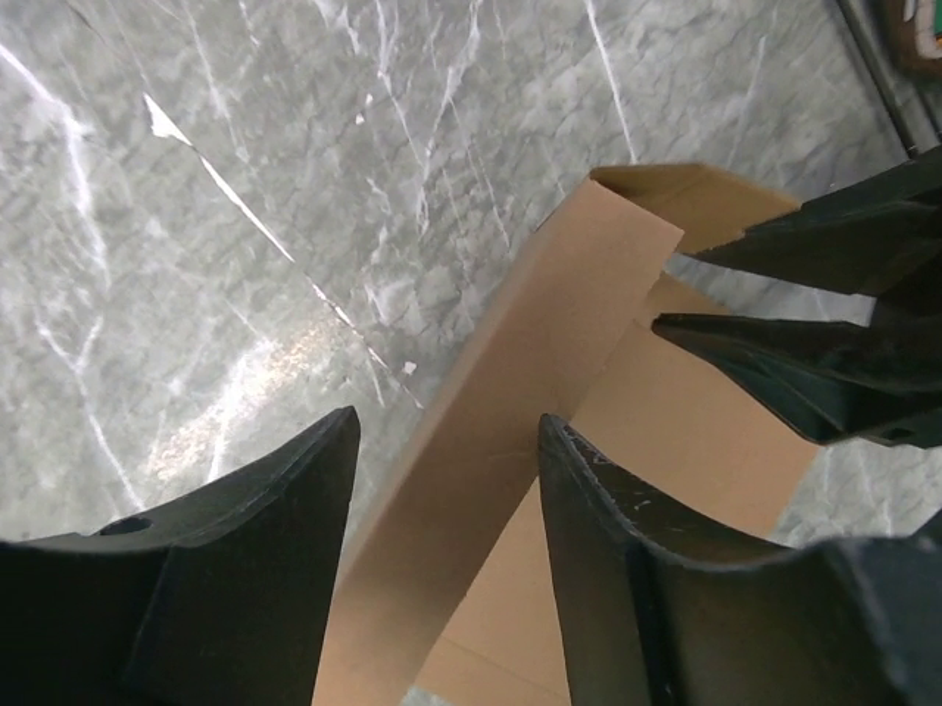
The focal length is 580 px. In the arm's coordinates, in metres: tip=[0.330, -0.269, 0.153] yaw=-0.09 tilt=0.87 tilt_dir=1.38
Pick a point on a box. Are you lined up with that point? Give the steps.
Box: pixel (443, 596)
Going straight down, the gripper lands at: (444, 421)
Gap right in the image: about 0.000 m
Gap up in the image: about -0.048 m
Image right, in the arm's axes = (cos(yaw), sin(yaw)) = (cos(-0.09), sin(-0.09)) = (0.996, -0.090)
Image up, in the arm's axes = (-sin(yaw), cos(yaw)) = (0.090, 0.996)
Move = gap right * image right + gap up * image up = 0.000 * (0.996, -0.090) + (-0.048) * (0.090, 0.996) = (-0.004, -0.048) m
Goal = tip + move = (0.330, -0.269) + (-0.004, -0.048) = (0.326, -0.317) m
Distance to move = sqrt((-0.004)^2 + (-0.048)^2) = 0.048 m
Lined up (within 0.02 m)? 0.048 >= 0.02, so no
